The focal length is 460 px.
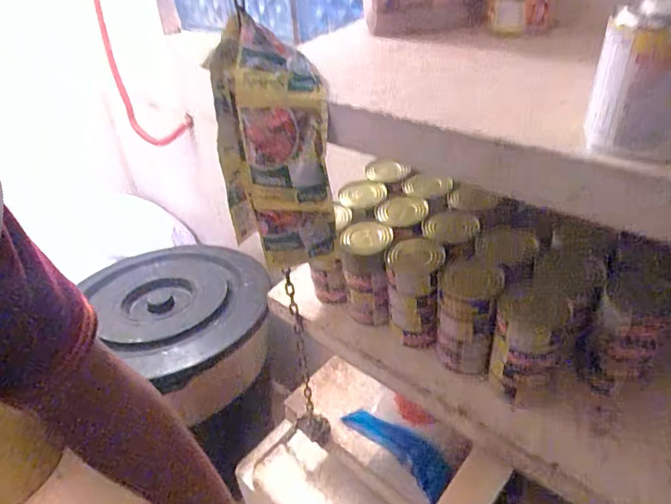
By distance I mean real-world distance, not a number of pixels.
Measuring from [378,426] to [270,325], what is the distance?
476 millimetres

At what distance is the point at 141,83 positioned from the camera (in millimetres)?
1162

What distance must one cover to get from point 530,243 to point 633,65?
10.12 inches

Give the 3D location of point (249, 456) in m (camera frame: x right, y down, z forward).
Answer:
(-0.168, 0.401, 0.906)

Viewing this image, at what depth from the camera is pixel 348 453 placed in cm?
73.1

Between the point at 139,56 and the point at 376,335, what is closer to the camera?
the point at 376,335

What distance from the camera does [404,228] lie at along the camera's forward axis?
554 mm

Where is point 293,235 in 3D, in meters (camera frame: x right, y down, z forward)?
(-0.046, -0.018, 0.504)

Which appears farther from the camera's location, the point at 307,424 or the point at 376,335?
the point at 307,424

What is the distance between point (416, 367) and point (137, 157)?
1165 mm

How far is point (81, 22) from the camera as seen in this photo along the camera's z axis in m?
1.22

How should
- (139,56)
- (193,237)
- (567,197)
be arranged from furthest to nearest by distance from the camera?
(193,237) > (139,56) > (567,197)

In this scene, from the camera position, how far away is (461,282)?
47.3 cm

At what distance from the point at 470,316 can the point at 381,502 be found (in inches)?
18.53

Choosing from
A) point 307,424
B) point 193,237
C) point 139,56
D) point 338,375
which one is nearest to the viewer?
point 307,424

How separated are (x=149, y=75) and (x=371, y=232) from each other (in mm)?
881

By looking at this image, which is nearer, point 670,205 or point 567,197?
point 670,205

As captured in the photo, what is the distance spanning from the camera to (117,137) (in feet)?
4.54

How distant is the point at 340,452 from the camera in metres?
0.74

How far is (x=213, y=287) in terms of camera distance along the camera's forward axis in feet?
3.50

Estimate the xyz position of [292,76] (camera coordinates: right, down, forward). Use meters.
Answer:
(-0.038, -0.157, 0.415)

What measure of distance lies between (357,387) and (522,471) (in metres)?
0.38

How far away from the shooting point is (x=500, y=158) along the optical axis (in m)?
0.33
